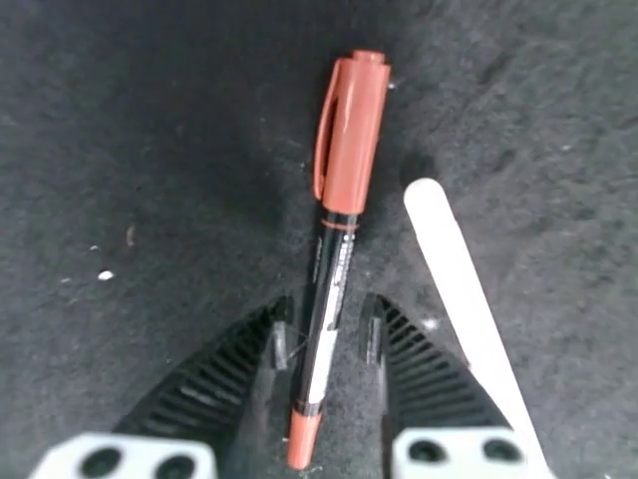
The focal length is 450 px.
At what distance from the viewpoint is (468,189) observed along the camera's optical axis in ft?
0.45

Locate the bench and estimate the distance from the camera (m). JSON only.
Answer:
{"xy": [151, 150], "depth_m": 0.131}

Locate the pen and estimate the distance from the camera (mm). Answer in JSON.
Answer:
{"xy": [344, 150], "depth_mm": 124}

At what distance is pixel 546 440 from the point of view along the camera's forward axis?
0.581ft

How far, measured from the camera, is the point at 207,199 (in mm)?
137

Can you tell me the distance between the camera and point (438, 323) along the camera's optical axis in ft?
0.51

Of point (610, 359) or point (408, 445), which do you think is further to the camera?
point (610, 359)

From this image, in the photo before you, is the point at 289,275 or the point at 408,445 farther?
the point at 289,275

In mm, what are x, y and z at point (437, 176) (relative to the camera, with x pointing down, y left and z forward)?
(-19, -33, 136)

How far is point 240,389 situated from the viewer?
0.311 ft

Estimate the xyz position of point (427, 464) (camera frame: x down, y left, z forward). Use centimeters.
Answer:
(3.7, -1.6, 7.5)

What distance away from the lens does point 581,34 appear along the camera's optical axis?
0.403 ft

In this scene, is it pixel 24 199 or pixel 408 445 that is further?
pixel 24 199

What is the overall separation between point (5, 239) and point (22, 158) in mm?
28

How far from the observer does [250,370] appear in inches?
3.96

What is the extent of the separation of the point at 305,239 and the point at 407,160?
4.0 centimetres

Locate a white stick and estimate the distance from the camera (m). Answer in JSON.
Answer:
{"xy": [454, 259], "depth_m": 0.145}

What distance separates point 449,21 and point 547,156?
4.9cm

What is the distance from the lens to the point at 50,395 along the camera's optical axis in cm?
16.3
